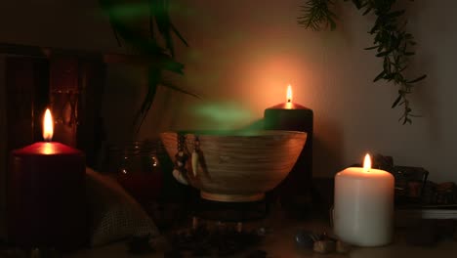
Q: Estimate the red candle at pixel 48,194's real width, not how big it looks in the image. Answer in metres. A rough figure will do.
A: I'd put it at 0.08 metres.
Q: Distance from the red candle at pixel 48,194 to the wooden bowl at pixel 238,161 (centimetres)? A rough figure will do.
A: Approximately 21 centimetres.
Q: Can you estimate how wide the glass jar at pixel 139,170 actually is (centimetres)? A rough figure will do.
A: Looks like 8 centimetres.
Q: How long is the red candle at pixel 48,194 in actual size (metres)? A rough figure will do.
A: It comes to about 0.14 metres.
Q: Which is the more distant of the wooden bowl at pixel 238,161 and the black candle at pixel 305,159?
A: The black candle is the more distant one.
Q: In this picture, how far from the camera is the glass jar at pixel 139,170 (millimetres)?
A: Roughly 1003 millimetres from the viewpoint.
